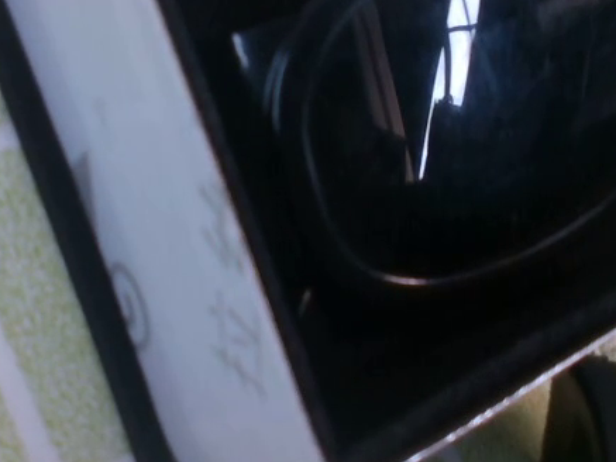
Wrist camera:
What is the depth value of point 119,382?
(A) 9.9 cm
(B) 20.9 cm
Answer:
A
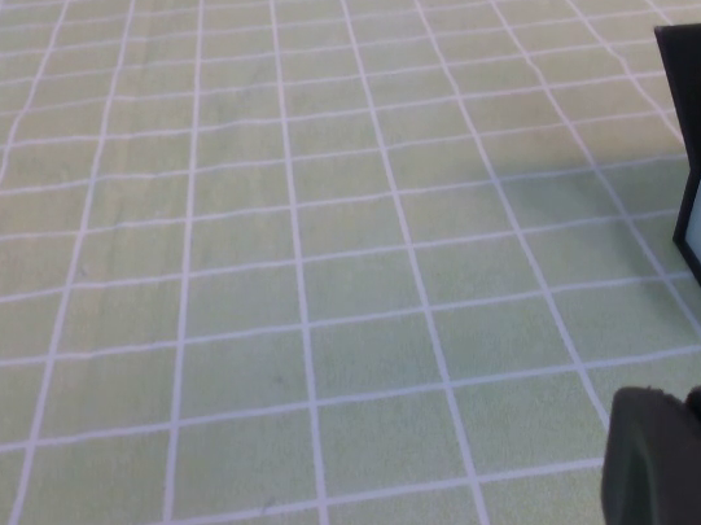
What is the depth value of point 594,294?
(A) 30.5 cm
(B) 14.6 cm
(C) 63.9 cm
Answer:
A
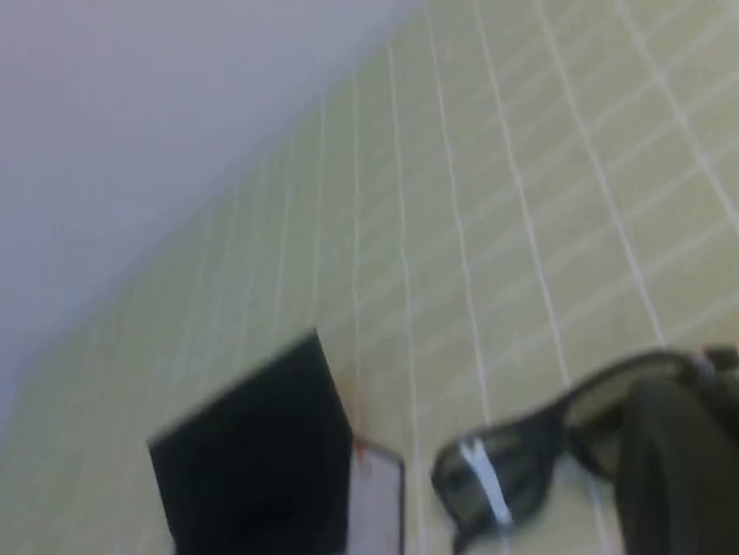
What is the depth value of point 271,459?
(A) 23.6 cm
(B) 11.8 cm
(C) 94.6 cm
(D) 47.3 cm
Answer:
D
